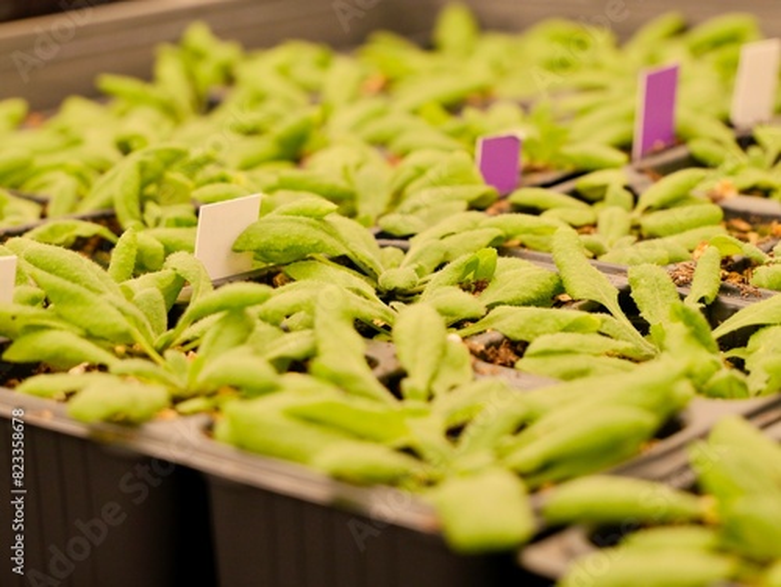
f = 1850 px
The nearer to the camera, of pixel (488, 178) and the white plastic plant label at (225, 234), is the white plastic plant label at (225, 234).
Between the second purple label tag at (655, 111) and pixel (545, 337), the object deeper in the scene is the second purple label tag at (655, 111).
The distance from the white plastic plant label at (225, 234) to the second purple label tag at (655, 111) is 18.2 cm.
